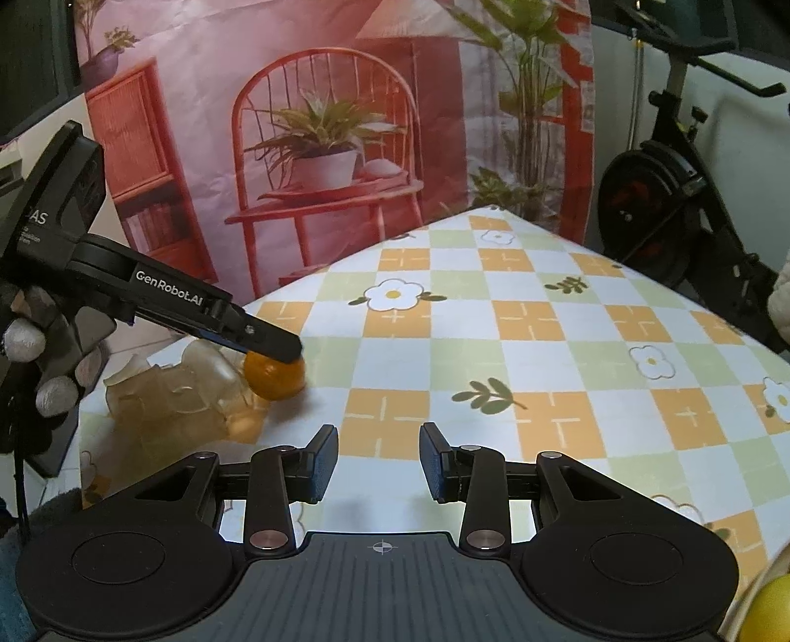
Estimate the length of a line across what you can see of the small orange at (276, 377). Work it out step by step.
Physical span: about 4.0 cm
Edge pixels: (244, 374), (304, 380)
Span in pixels = sqrt((304 - 244)^2 + (380 - 374)^2) = 60 px
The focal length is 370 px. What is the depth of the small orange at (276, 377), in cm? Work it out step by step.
Distance from the camera = focal length * physical span / span in pixels = 370 * 4.0 / 60 = 24.7 cm
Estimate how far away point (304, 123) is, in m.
0.667
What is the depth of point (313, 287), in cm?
37.1
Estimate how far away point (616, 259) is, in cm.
106.6
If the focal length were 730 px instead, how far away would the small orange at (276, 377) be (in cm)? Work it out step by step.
Distance from the camera = focal length * physical span / span in pixels = 730 * 4.0 / 60 = 48.7 cm
